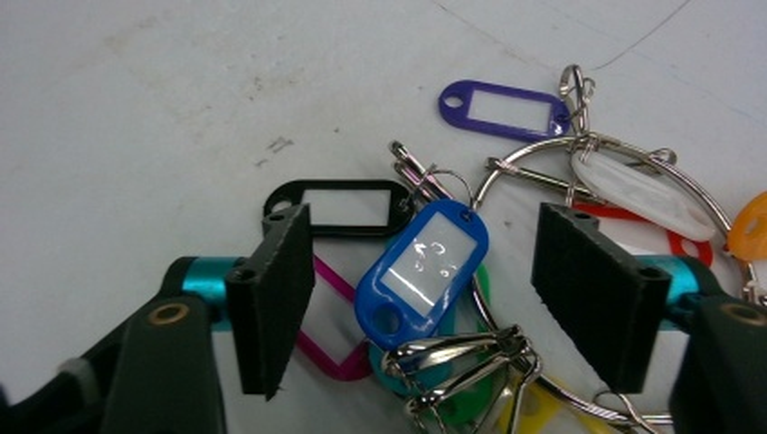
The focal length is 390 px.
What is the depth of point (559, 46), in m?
0.166
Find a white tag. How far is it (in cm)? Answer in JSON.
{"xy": [639, 194], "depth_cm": 12.1}
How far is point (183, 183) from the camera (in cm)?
13.4
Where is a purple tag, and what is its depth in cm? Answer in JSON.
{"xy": [501, 109], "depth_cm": 14.4}
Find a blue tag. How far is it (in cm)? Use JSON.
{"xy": [420, 272], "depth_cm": 10.0}
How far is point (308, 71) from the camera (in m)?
0.159
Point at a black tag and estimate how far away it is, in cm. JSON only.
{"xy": [339, 207], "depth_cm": 12.3}
